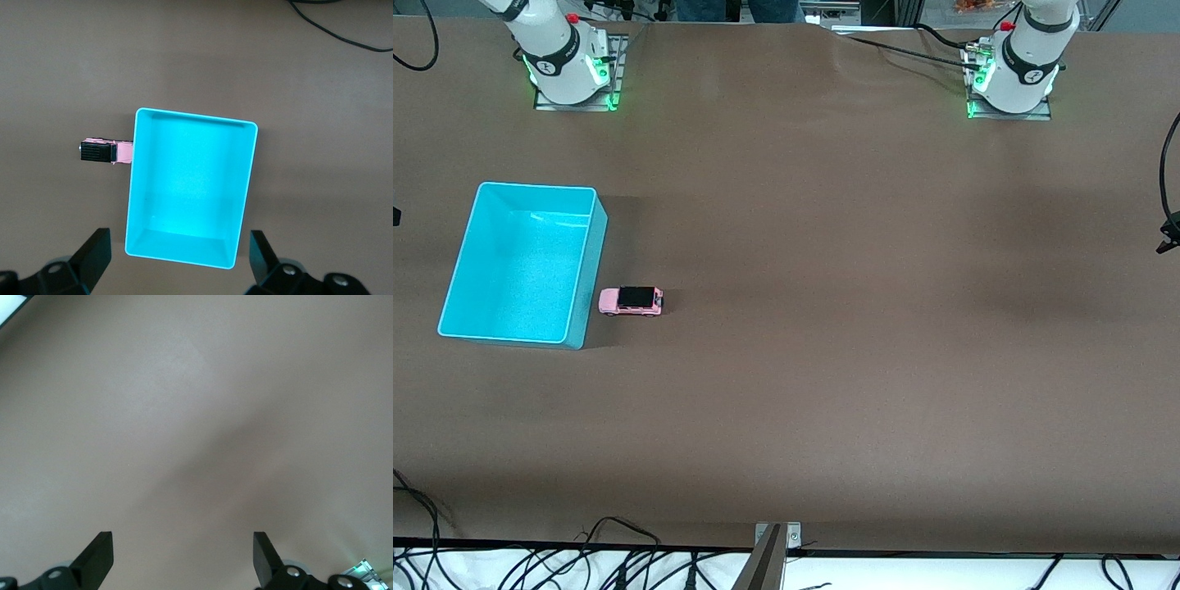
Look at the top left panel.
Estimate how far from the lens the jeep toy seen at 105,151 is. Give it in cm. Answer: 53.4cm
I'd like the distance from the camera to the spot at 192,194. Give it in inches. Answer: 23.0in
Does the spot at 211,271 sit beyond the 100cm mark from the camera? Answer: no
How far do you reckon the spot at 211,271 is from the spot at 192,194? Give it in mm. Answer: 217mm
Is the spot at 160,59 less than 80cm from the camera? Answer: yes
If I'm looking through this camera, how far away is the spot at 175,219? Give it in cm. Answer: 59.7cm
